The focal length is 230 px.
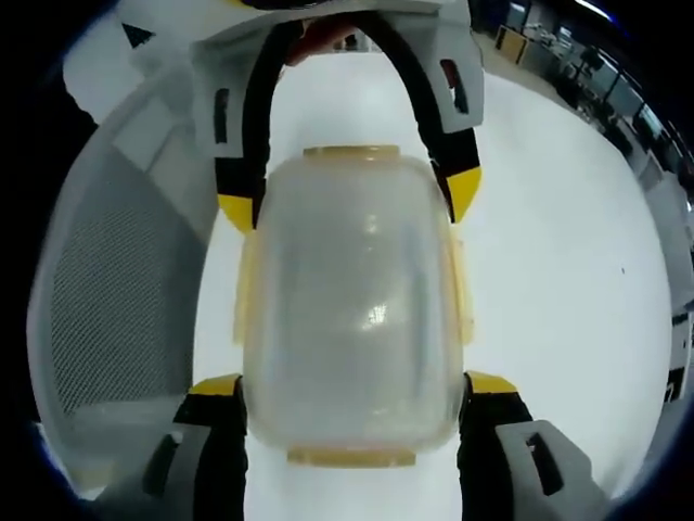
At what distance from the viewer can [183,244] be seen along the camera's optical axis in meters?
0.195

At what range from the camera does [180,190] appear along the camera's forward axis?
189mm

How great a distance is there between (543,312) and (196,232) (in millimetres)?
369

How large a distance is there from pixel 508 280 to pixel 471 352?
76 mm

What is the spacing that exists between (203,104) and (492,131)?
1.132ft

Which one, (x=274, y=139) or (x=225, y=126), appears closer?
(x=225, y=126)

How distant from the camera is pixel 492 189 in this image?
207 millimetres

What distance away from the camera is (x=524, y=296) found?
0.169 m

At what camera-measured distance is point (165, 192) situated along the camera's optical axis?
0.173 metres

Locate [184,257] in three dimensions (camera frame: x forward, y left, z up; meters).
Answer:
(0.195, 0.172, 0.010)

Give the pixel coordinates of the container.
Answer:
(352, 304)

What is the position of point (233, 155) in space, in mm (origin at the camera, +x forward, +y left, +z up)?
(90, 55, 53)

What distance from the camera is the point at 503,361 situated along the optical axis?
15.4 centimetres

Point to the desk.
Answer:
(564, 250)

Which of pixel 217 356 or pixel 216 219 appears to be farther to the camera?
pixel 216 219

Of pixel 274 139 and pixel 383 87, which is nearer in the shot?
pixel 274 139

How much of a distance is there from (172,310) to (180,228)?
0.282 feet

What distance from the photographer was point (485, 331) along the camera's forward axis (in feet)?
0.537

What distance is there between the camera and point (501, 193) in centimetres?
20.5
